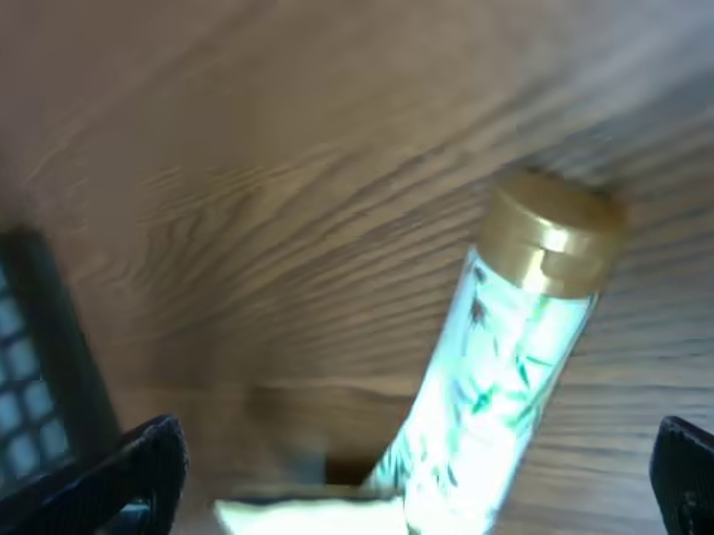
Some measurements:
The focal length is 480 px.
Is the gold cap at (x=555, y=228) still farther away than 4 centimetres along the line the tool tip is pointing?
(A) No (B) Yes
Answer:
B
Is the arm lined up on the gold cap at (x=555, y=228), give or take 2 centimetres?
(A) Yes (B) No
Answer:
B
